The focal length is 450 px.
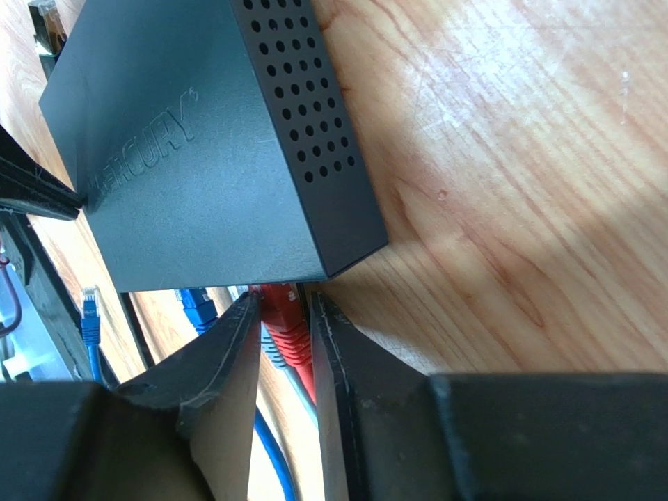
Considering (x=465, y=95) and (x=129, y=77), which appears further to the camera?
(x=129, y=77)

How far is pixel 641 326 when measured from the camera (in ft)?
0.299

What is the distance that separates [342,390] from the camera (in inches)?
2.79

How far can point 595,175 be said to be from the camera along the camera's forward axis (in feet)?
0.283

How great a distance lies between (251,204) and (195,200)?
0.028 metres

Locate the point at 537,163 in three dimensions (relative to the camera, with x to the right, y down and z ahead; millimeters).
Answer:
(40, -17, 92)

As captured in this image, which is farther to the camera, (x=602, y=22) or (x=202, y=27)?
(x=202, y=27)

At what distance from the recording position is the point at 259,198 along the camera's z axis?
111 millimetres

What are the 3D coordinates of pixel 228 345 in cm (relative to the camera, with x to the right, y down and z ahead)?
(-2.3, 2.0, 9.4)

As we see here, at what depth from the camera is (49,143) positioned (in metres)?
0.286

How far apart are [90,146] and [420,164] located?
13.7 centimetres

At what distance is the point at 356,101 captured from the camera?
0.374 ft

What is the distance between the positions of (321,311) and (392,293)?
22 mm

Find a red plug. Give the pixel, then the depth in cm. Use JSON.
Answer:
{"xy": [287, 319], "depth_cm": 14.3}

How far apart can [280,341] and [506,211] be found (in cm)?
8.2

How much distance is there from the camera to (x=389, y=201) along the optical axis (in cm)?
11.9

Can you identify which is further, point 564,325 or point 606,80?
point 564,325

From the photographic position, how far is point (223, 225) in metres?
0.127
